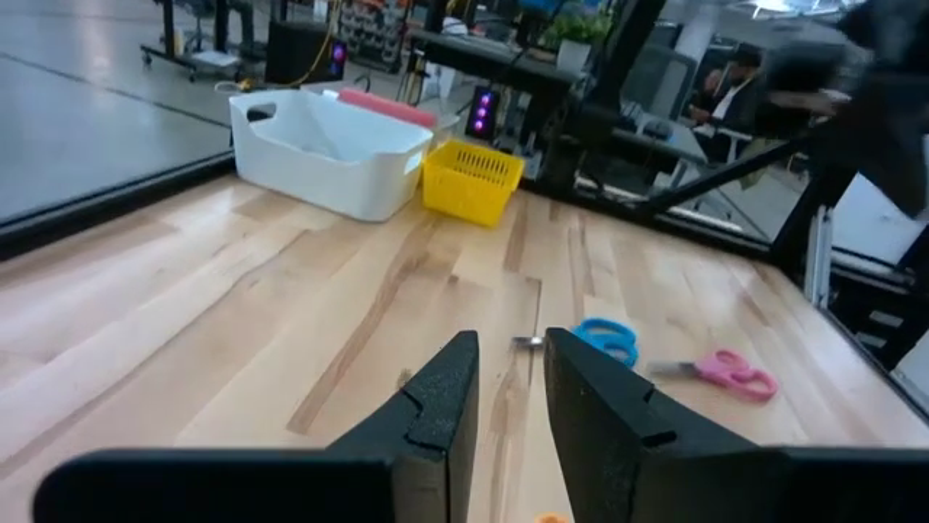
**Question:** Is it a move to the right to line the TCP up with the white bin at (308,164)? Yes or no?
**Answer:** no

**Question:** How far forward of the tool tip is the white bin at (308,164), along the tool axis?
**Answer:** 38.8 cm

